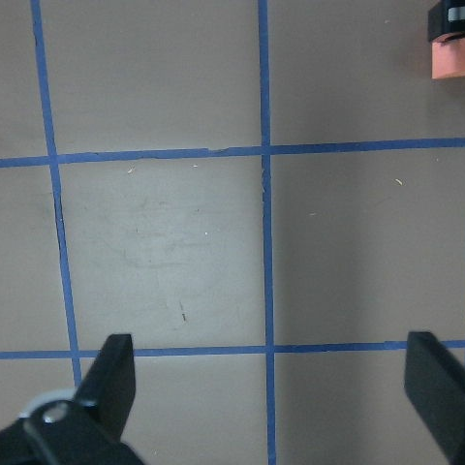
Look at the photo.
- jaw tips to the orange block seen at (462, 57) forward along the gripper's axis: 29.6 centimetres
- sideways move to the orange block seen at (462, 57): right by 19.0 centimetres
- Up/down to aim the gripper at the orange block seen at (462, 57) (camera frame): up
